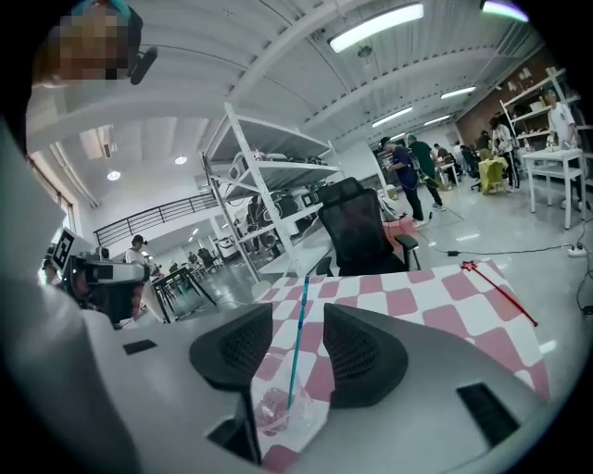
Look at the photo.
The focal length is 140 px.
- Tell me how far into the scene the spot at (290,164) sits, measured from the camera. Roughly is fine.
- 112cm.
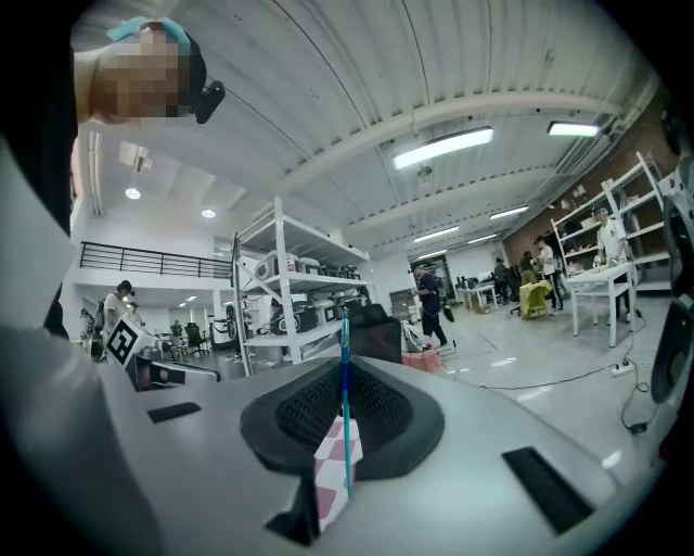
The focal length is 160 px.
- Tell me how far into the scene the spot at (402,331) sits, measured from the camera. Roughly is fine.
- 162cm.
